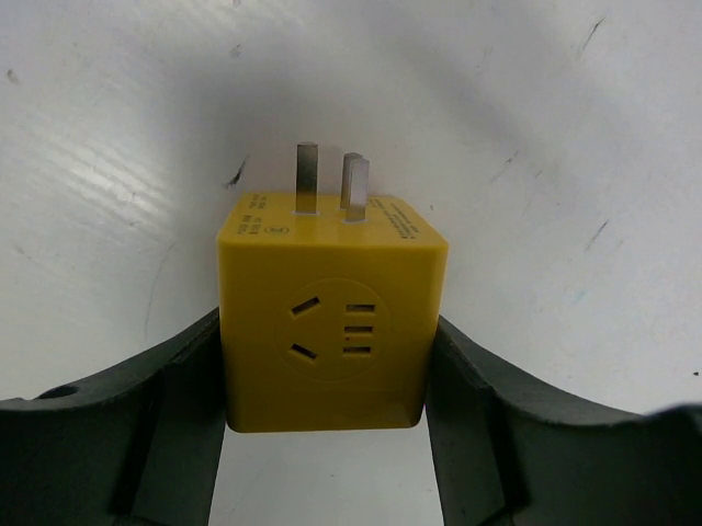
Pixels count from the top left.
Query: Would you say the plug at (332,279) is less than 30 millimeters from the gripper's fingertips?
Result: no
